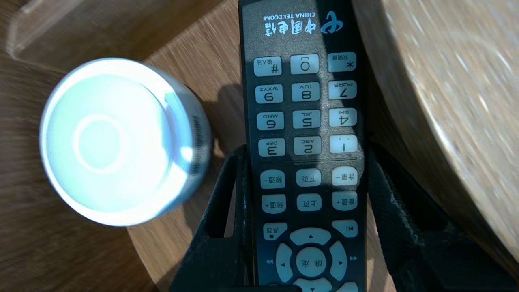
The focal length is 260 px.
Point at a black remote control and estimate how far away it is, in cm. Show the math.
Pixel: (303, 62)
Edge pixels: (248, 148), (365, 143)
Span in pixels = √((365 - 248)² + (148 - 143)²) = 117 px
Physical span ≈ 4.5 cm
Depth = focal length × physical span / span in pixels = 260 × 4.5 / 117 = 10.0 cm
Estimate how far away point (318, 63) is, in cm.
9.6
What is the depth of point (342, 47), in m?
0.09
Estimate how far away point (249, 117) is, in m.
0.10
